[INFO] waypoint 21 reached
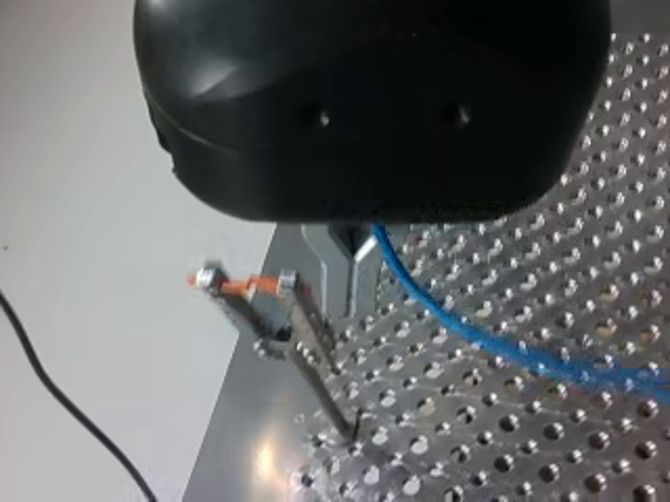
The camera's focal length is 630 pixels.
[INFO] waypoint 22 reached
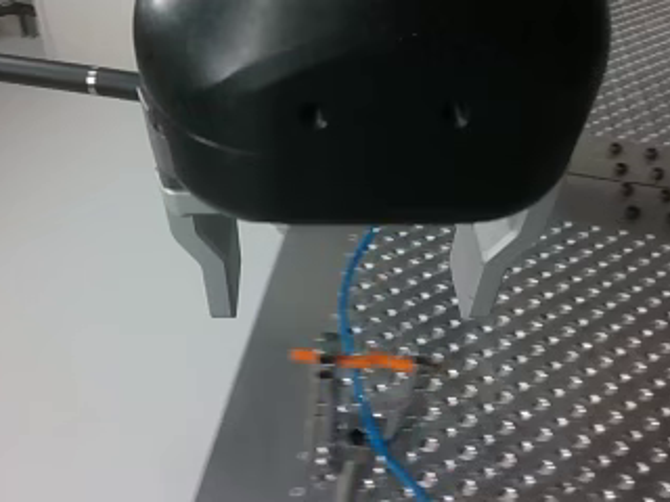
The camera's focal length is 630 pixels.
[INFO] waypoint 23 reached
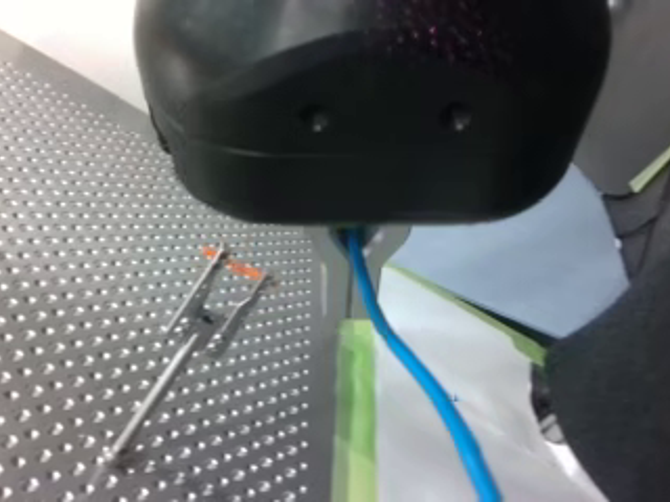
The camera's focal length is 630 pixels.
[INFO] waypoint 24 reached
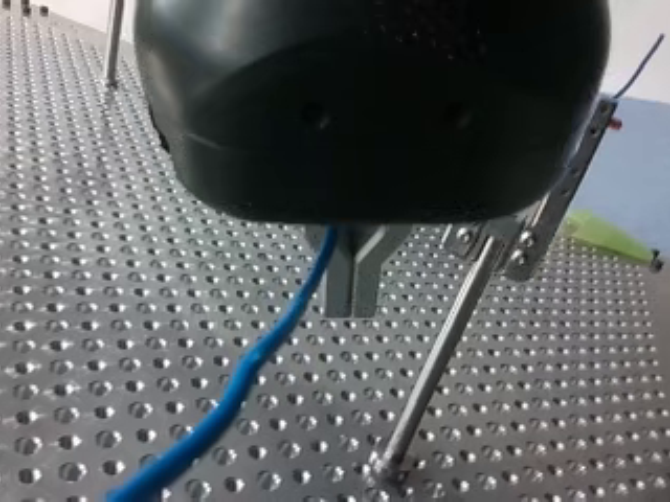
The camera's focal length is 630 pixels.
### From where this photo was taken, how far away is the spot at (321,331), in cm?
34.6 centimetres.

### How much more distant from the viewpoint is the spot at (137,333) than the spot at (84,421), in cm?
5.5 centimetres.

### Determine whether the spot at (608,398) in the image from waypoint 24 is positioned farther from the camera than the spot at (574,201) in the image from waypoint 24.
Nope.

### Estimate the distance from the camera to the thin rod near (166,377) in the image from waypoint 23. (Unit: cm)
34.2 centimetres.

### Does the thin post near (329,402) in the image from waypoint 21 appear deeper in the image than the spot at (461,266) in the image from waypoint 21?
Nope.

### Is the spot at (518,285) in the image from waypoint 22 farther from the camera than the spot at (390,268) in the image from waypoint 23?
Nope.

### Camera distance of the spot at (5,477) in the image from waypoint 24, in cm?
21.0 centimetres.

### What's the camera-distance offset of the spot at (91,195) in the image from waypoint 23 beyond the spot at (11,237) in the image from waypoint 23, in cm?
9.4 centimetres.

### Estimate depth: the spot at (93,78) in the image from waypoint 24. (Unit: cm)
60.8 centimetres.

